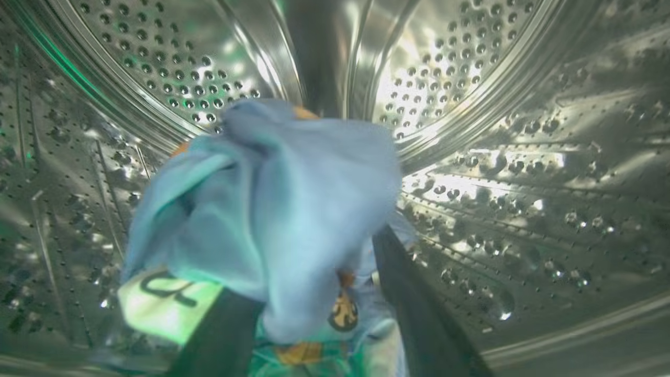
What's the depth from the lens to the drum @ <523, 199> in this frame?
Approx. 24.0 cm.
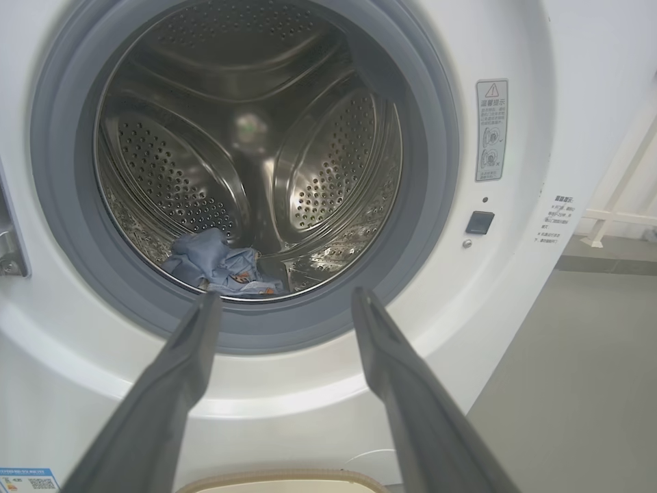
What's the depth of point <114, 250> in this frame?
Approx. 29.4 cm.
